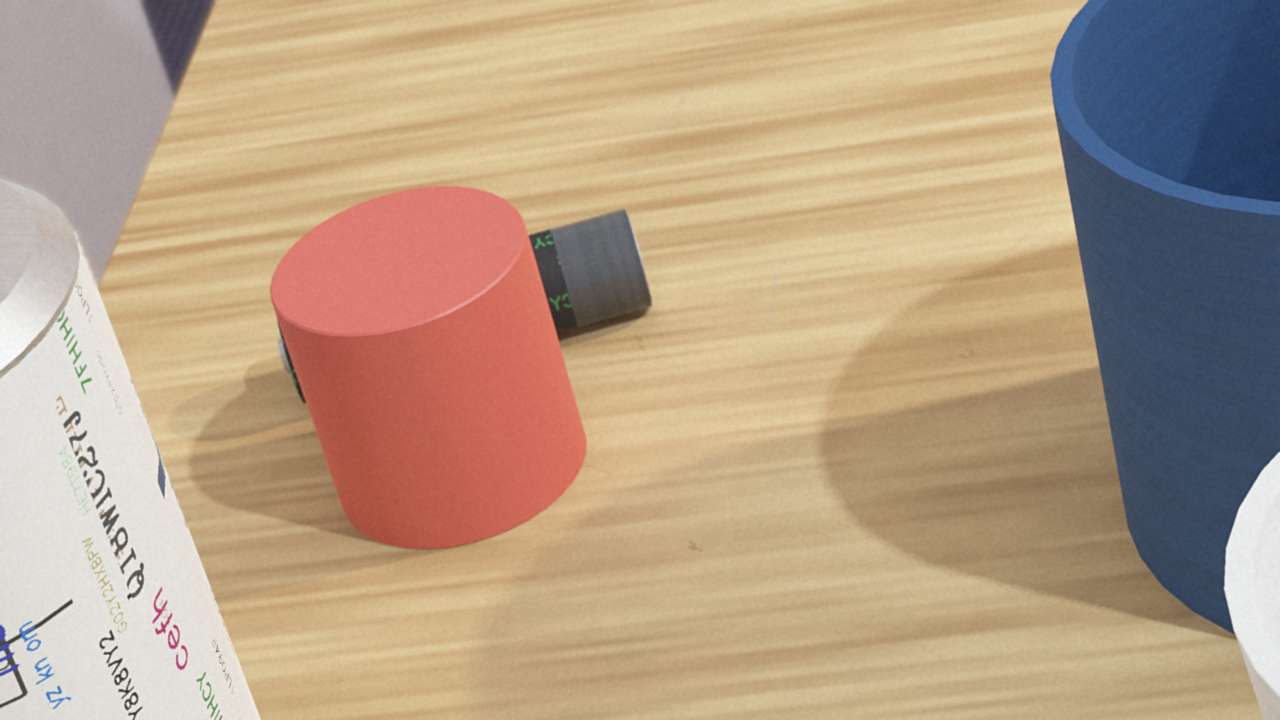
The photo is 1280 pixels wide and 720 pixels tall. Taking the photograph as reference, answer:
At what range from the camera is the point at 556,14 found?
2.250ft

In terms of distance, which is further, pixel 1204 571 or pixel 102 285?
pixel 102 285

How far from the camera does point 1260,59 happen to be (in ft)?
1.66

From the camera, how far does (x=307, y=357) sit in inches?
20.65

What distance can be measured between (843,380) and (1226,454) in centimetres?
10.8

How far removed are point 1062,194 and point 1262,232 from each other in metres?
0.16

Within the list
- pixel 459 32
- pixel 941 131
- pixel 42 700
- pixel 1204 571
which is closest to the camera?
pixel 42 700

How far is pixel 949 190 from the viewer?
594 millimetres

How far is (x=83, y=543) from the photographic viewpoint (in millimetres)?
400

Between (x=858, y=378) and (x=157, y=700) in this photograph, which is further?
(x=858, y=378)

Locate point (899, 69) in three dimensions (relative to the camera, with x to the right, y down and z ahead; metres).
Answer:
(0.051, -0.057, 0.635)

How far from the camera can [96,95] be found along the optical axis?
1.98 meters

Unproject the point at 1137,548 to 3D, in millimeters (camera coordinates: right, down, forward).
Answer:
(76, 29, 497)

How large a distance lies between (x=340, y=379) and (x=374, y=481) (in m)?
0.02

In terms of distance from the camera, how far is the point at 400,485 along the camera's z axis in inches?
20.93

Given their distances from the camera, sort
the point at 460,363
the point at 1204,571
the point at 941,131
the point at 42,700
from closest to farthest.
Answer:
the point at 42,700
the point at 1204,571
the point at 460,363
the point at 941,131

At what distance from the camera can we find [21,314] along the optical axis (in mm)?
389

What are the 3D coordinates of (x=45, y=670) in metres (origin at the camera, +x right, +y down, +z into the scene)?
(-0.073, 0.038, 0.401)

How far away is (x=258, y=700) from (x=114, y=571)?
114 millimetres

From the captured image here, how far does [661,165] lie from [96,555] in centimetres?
24.1

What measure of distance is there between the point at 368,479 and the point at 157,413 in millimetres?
73

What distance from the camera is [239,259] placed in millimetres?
631
